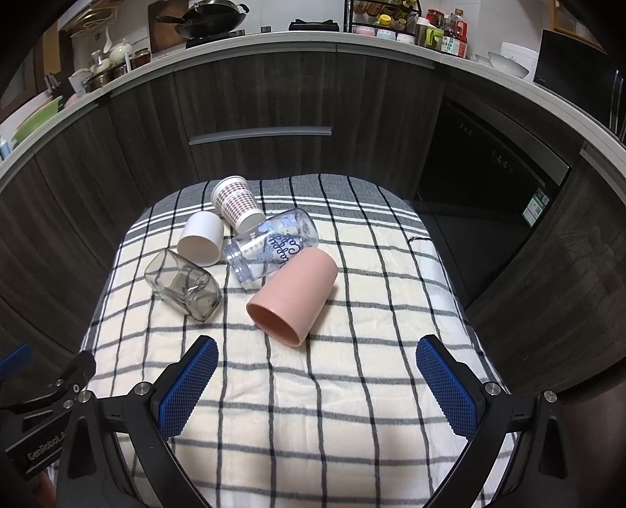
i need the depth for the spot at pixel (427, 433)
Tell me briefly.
The depth of the spot at pixel (427, 433) is 0.212 m.
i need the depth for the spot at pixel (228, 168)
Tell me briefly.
The depth of the spot at pixel (228, 168) is 0.954 m.
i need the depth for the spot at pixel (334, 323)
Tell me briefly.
The depth of the spot at pixel (334, 323) is 0.304 m.
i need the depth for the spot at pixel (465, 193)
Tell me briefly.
The depth of the spot at pixel (465, 193) is 0.640 m.
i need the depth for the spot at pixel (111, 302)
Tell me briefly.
The depth of the spot at pixel (111, 302) is 0.298 m.
